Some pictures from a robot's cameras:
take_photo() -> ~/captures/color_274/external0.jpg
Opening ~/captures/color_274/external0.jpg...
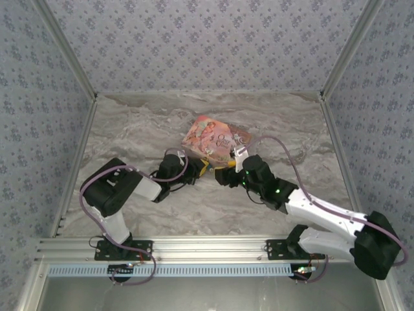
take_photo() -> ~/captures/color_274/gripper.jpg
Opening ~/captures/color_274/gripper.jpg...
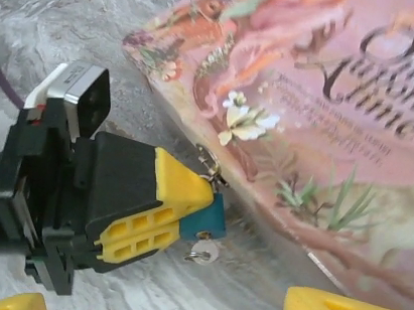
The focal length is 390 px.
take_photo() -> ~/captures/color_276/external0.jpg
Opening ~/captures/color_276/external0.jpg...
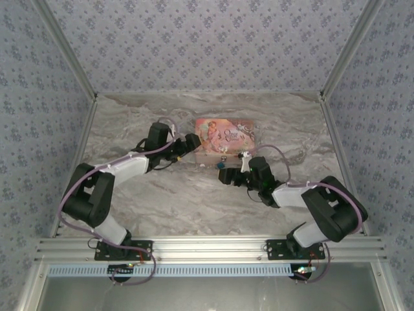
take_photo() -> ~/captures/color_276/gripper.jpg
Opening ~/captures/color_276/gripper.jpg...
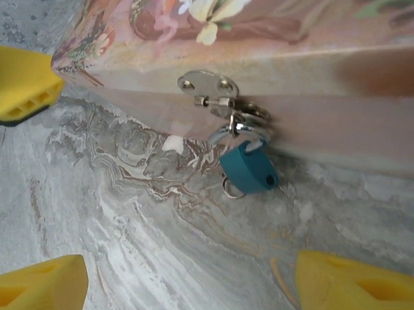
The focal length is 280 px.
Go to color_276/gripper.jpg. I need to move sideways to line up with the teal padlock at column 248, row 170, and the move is 0.03 m right.
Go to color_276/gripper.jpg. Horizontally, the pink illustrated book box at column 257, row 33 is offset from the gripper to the right.
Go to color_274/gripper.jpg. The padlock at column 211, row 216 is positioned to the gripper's right.
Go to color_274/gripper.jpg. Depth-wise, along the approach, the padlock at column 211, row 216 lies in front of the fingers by 0.11 m.
